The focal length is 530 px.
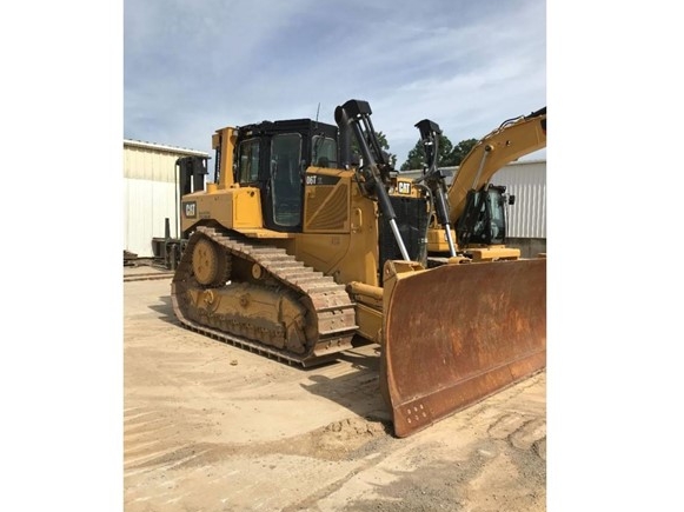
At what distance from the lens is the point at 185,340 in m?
7.02

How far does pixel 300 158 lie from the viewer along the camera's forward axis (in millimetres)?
6969

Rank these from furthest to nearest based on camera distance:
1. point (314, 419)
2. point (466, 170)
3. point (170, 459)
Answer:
point (466, 170), point (314, 419), point (170, 459)

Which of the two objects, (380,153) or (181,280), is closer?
(380,153)

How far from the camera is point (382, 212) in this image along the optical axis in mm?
5864

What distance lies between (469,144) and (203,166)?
29.6 metres

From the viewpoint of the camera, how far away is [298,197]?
701cm

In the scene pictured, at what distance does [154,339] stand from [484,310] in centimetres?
438

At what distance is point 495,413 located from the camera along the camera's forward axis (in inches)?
174

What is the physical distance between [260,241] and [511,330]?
3.43 m

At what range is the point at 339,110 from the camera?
587 cm

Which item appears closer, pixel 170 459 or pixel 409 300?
pixel 170 459

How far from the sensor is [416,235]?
6434 millimetres

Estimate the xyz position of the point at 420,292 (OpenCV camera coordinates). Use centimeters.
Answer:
(67, 31, 447)

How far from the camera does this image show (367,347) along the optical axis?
6.48m

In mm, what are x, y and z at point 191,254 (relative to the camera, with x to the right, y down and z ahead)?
(-2273, -18, 7908)

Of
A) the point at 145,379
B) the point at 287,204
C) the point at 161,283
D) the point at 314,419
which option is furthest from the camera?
the point at 161,283

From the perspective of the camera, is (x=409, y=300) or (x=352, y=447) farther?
(x=409, y=300)

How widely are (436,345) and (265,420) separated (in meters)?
1.61

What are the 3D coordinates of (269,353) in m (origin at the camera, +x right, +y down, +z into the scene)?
(-0.85, 1.14, 6.11)

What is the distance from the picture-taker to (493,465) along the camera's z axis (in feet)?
11.3

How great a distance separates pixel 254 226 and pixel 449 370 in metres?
3.68

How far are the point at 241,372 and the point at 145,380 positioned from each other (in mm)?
960
